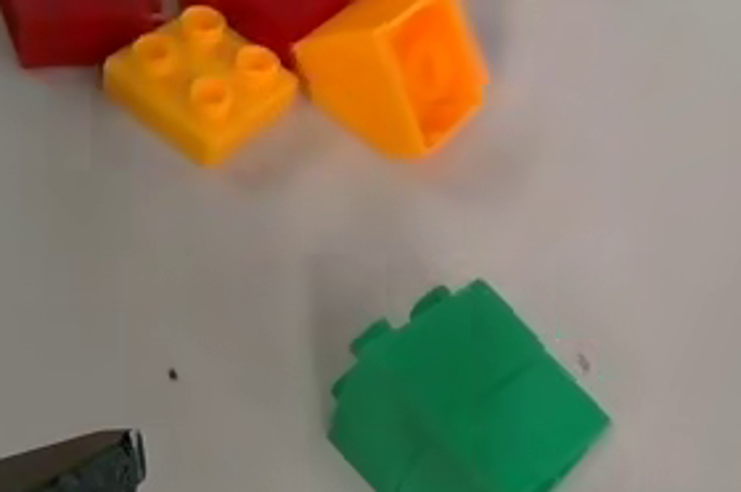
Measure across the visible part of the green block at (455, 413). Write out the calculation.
True span ≈ 4.5 cm
Opposite edges: (374, 486), (538, 339)
Span in pixels = sqrt((538 - 374)^2 + (486 - 339)^2) = 220 px
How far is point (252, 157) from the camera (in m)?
0.25
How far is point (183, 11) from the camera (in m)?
0.26
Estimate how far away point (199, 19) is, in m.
0.24
